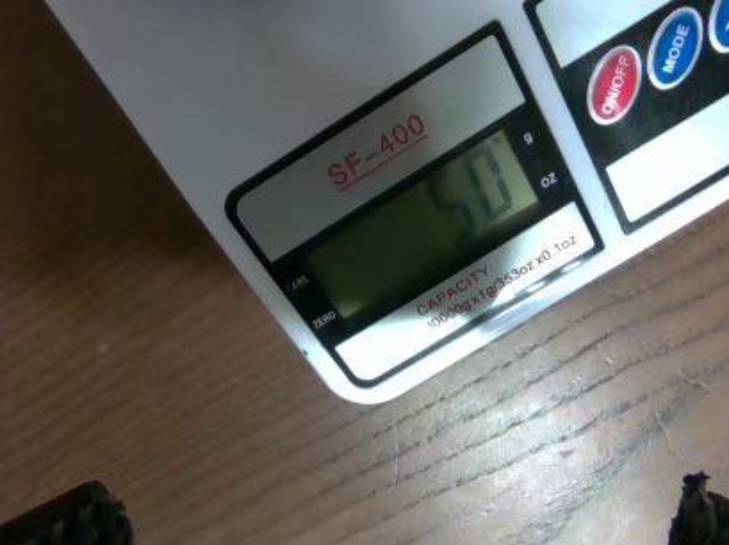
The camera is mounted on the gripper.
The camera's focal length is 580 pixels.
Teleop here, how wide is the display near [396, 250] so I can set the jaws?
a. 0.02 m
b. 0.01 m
a
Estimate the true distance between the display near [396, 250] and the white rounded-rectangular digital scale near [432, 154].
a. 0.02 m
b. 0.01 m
a
